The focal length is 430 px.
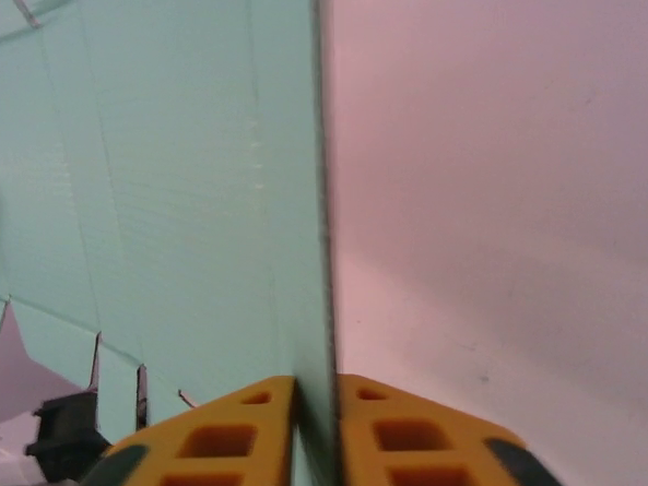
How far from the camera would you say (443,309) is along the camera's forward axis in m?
0.322

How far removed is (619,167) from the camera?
268mm

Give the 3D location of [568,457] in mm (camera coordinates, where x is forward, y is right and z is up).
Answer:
(230, 131, -114)

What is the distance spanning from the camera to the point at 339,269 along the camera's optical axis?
42.7cm

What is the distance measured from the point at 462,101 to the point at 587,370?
25.5cm

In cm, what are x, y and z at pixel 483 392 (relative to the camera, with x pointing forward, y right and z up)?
(27.6, 10.2, -9.6)

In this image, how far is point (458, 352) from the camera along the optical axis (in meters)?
0.299

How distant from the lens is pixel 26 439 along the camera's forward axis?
43.4cm

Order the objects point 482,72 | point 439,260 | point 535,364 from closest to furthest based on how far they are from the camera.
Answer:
point 535,364
point 439,260
point 482,72

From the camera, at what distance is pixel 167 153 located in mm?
131

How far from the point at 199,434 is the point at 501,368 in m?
0.247

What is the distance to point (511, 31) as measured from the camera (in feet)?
1.250

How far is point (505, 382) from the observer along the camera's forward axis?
0.268 metres

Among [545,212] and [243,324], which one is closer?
[243,324]

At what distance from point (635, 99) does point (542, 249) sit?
0.114m

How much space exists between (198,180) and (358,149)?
37.5 centimetres

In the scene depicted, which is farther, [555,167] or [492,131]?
[492,131]

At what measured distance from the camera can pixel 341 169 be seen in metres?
0.492

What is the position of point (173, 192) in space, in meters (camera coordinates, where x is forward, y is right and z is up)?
(0.134, -0.048, 0.016)

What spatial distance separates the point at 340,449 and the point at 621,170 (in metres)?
0.276

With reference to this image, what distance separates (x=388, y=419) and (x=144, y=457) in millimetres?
38

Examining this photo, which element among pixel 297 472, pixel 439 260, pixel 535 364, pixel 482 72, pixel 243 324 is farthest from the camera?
pixel 482 72

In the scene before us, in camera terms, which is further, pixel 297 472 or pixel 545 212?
pixel 545 212
